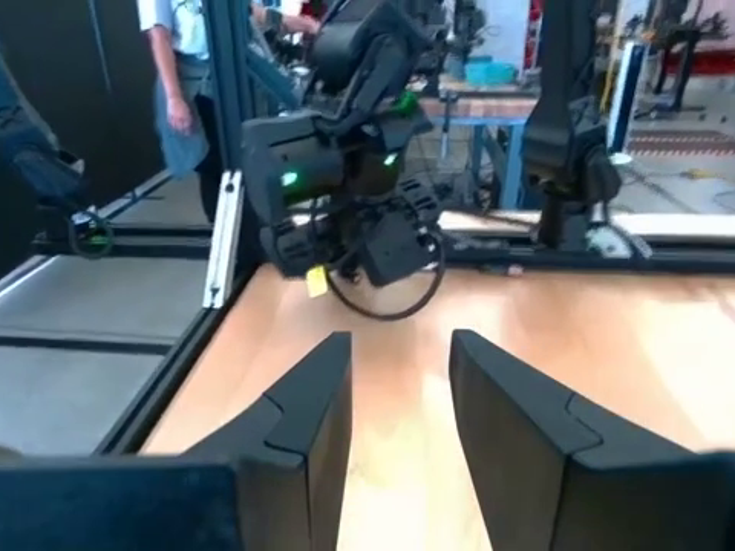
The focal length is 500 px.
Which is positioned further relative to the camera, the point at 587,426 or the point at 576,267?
the point at 576,267

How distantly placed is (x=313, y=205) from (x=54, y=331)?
1.943 metres

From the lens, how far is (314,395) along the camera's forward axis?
2.89 inches

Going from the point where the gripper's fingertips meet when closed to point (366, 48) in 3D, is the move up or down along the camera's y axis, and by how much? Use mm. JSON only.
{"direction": "up", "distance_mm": 179}

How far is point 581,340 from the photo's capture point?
1.461 ft

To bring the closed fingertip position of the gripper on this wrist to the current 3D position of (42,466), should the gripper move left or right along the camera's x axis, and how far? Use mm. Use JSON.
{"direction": "left", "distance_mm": 31}

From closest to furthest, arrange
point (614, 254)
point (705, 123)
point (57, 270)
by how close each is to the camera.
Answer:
point (614, 254) < point (57, 270) < point (705, 123)

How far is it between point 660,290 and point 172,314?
1.855 m

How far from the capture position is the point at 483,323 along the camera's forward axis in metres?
0.472

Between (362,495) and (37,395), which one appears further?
(37,395)

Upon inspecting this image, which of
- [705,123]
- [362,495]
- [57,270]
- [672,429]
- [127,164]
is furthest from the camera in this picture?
[705,123]

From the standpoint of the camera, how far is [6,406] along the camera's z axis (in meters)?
1.528

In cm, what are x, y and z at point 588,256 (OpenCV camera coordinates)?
(24.4, -2.1, 55.6)

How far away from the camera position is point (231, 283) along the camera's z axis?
528 millimetres

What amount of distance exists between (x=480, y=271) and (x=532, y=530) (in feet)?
1.684

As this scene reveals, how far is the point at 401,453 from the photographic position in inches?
12.96

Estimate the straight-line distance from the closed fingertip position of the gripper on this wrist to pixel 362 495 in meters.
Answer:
0.223

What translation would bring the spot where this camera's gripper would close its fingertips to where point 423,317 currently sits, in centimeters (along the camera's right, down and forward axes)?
(4.5, 2.2, 37.6)

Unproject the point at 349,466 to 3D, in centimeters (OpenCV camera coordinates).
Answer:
(-1.1, 12.2, 32.0)

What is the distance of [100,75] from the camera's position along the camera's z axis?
9.334ft

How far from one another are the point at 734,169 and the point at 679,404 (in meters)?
4.304

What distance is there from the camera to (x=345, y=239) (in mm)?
448

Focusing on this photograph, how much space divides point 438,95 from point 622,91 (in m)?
3.017

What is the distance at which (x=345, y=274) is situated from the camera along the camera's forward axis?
0.501 m

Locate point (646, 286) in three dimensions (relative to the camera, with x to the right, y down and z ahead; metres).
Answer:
(0.295, 0.012, 0.532)

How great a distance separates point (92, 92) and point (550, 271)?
3036mm

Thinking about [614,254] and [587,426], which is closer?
[587,426]
